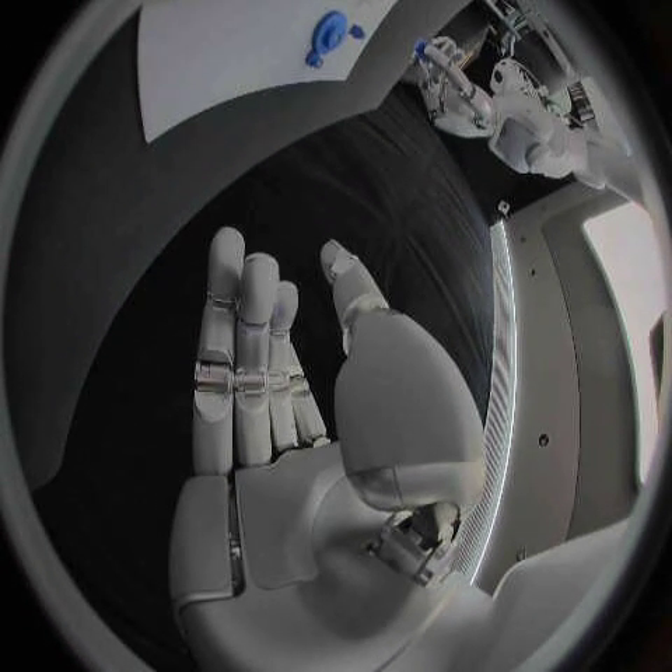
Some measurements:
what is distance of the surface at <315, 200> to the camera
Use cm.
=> 68.2 cm.
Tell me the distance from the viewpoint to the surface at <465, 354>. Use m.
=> 1.034 m.
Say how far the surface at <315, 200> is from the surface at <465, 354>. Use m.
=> 1.125 m.
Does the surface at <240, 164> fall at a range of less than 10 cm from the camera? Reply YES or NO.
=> NO.
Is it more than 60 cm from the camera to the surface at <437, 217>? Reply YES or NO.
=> YES.
